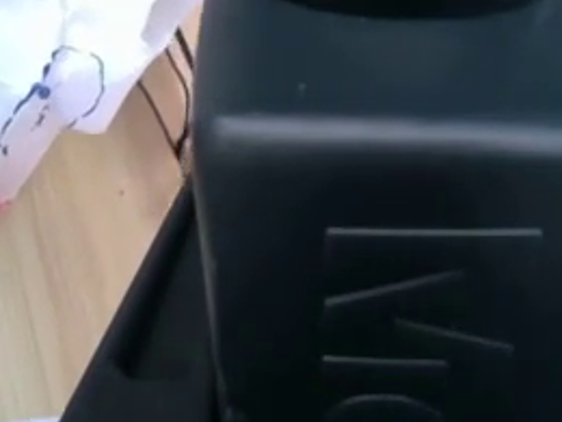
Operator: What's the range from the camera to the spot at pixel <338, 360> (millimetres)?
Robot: Around 61 mm.
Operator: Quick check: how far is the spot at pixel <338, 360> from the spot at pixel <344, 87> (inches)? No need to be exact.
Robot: My estimate is 1 in.
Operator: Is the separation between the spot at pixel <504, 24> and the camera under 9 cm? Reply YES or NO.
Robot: YES.
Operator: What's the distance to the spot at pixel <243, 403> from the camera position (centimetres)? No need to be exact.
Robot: I'd estimate 7 cm.
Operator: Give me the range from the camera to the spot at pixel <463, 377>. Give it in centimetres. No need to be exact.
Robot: Approximately 6 cm.
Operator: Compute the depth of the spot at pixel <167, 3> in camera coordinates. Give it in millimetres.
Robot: The camera is 331 mm from the spot at pixel <167, 3>.
